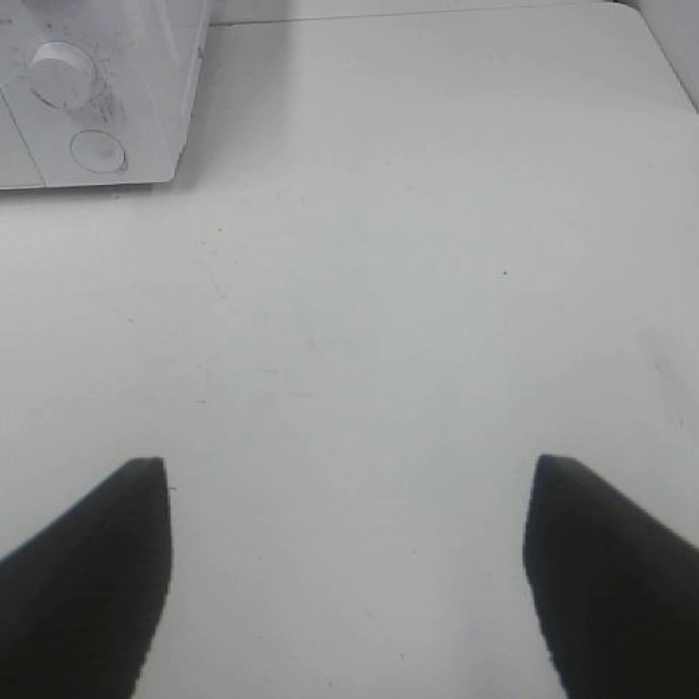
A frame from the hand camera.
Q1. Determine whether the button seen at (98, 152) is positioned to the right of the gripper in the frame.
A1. No

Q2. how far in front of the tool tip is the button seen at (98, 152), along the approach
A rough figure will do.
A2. About 41 cm

